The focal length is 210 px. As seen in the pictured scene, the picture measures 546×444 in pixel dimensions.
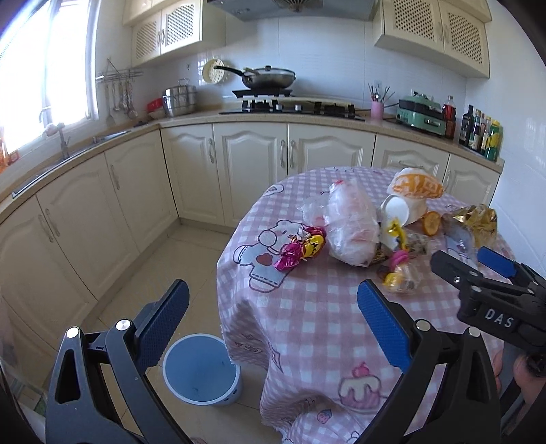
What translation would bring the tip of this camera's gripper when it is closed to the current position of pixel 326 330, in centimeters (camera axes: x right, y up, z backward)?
(5.0, -6.4, -4.2)

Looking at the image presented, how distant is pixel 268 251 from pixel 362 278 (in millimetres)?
120

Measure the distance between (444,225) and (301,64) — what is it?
1.401 metres

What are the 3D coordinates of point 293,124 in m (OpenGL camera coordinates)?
(0.094, 0.451, -0.893)

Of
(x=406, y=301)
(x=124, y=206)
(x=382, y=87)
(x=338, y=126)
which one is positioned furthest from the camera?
(x=382, y=87)

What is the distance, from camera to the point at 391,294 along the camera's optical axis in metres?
0.198

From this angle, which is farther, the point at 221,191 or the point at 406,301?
the point at 221,191

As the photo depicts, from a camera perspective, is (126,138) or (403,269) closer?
(403,269)

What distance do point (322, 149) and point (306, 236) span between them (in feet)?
2.615

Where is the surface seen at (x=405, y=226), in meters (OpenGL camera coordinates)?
(0.221, -0.007, -0.305)

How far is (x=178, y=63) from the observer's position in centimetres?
131.1

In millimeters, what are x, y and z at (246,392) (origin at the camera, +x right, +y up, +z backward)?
(-101, -654, -614)

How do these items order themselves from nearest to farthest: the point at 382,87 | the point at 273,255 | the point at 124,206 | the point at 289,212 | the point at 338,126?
the point at 273,255 → the point at 289,212 → the point at 338,126 → the point at 124,206 → the point at 382,87

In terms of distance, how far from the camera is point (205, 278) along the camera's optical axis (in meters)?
1.116

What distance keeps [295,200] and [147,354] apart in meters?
0.336

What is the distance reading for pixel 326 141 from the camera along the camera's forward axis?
2.935 feet

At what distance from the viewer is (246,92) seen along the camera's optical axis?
3.325ft

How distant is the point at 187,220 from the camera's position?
1.467m

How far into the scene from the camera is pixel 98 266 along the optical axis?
32.02 inches

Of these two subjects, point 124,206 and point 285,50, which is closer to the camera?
point 124,206

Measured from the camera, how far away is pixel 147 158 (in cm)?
106.2

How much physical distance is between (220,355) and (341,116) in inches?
47.69

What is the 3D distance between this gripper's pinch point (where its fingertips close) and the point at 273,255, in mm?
128

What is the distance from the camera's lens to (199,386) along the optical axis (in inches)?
23.55

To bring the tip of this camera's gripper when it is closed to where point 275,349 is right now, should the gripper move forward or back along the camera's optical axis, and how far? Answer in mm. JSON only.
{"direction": "forward", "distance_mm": 41}

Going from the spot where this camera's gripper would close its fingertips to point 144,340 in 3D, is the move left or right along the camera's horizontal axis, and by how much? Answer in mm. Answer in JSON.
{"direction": "left", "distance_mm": 53}

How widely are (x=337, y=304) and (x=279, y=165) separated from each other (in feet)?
3.004
